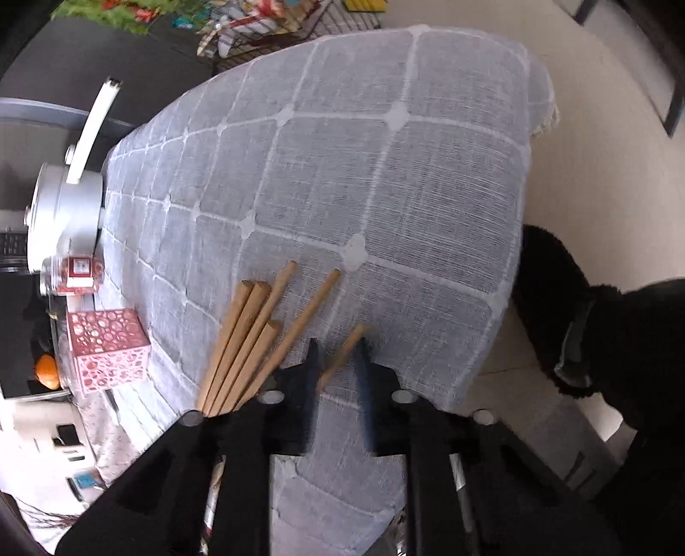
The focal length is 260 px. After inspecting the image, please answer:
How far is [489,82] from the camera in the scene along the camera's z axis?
0.083m

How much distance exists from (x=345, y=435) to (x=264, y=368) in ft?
0.195

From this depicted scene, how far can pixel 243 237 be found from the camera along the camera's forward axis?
0.151 m

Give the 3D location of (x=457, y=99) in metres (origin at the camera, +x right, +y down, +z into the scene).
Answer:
(0.055, -0.085, 0.091)

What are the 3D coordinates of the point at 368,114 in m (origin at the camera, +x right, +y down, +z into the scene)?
(0.015, -0.084, 0.111)

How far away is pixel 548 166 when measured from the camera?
308 millimetres

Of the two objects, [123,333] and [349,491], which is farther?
[123,333]

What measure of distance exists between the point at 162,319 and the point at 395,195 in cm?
23.6

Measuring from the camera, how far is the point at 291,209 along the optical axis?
0.437ft

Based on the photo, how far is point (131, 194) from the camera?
27.0cm

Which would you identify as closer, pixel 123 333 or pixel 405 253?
pixel 405 253

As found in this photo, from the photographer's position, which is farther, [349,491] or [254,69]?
[254,69]

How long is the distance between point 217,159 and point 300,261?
115mm

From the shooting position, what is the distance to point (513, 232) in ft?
0.296

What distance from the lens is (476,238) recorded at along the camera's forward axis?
9.5 centimetres

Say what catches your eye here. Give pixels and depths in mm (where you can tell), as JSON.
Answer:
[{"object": "pink perforated holder", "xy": [109, 347]}, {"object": "grey checked tablecloth", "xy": [385, 180], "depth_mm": 110}]

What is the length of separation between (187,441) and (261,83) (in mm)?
213

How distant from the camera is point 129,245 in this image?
0.265 m
